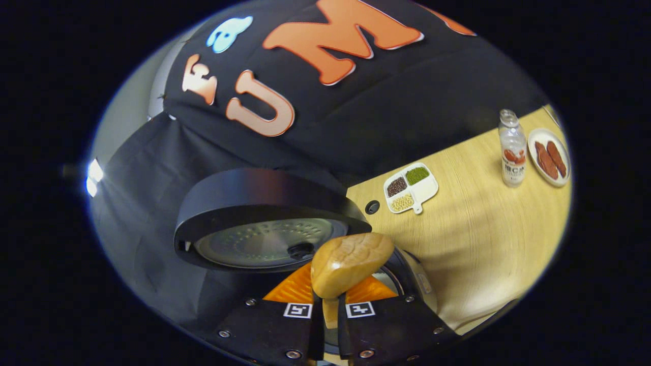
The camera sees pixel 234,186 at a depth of 8.4 centimeters.
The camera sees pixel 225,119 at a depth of 57.3 centimeters.
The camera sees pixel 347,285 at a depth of 7.8 centimeters.
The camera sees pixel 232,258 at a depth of 16.7 centimeters.
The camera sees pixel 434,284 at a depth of 21.3 centimeters.
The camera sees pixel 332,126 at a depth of 52.7 centimeters.
